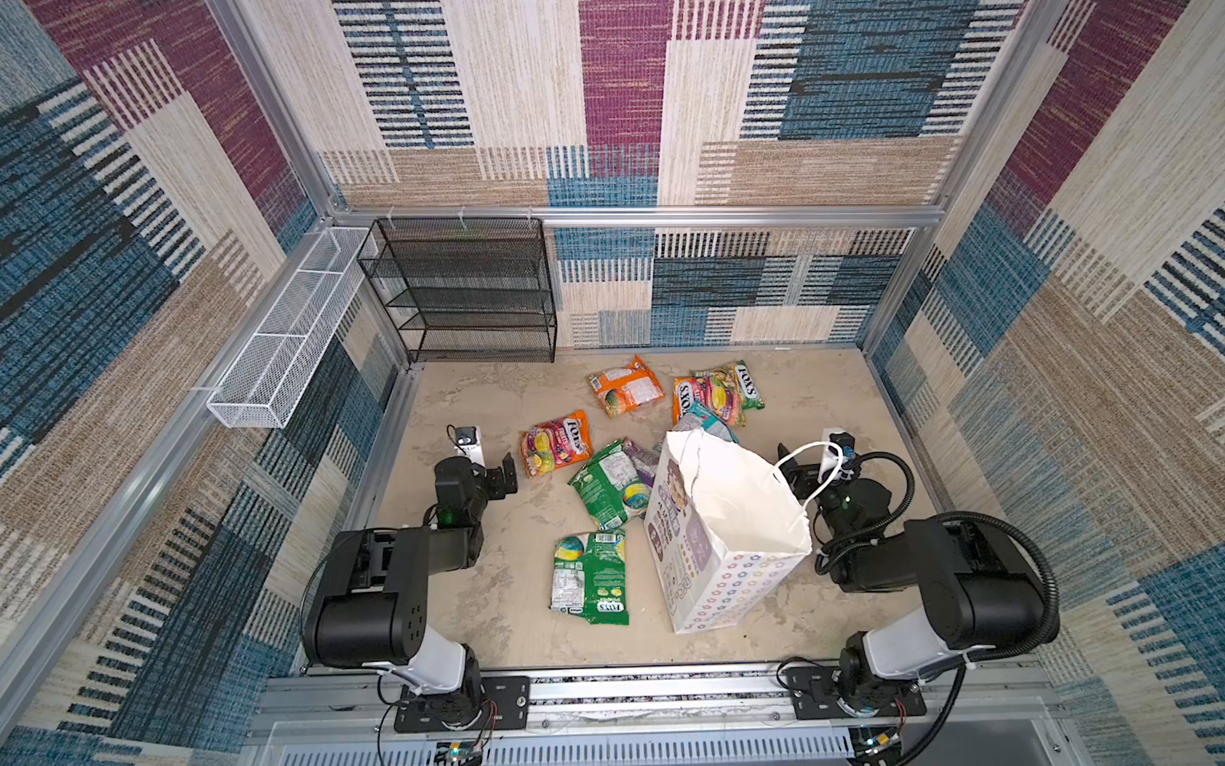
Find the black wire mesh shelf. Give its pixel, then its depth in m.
(459, 290), 1.135 m
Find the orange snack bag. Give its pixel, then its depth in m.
(623, 389), 1.112 m
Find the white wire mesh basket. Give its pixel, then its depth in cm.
(265, 386), 71.2 cm
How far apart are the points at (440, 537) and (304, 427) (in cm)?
44.6
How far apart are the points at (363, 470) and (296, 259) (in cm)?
46.2
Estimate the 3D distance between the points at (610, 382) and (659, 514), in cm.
38.3
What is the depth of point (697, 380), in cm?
111.3
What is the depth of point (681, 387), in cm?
111.9
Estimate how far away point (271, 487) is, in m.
0.786
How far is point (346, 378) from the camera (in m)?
1.013
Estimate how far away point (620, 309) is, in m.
1.192
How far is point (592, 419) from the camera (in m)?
1.102
